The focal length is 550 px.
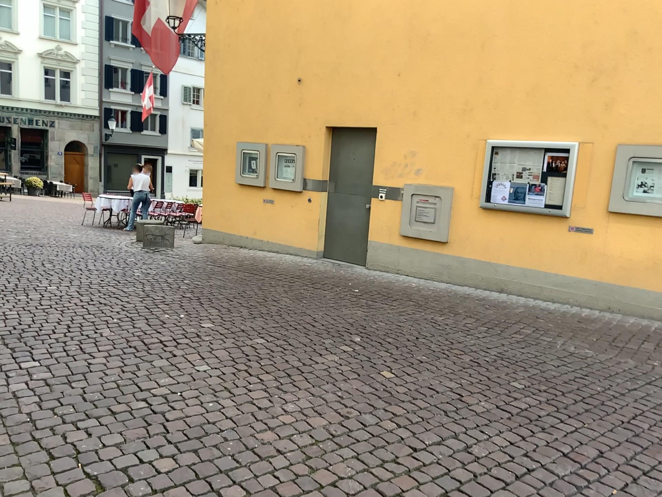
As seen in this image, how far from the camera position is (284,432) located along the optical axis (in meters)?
2.88

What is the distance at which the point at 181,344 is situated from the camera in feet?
13.5

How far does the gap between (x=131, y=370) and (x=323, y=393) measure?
1.24 meters

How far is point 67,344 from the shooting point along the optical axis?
12.9ft

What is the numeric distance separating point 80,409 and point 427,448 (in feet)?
6.02

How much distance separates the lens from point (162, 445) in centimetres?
263

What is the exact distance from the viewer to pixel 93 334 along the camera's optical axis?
13.8 feet

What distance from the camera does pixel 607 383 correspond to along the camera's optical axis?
398 centimetres

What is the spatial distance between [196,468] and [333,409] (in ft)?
3.22

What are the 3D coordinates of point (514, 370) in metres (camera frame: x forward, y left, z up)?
(4.14, -1.42, -0.91)

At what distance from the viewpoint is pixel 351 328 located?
4945 millimetres

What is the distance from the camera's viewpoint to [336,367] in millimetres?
3912

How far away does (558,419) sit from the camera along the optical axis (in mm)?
3271

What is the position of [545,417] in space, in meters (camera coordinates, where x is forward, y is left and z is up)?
(3.30, -1.32, -1.00)

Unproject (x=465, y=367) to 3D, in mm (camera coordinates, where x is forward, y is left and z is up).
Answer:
(4125, -1047, -888)
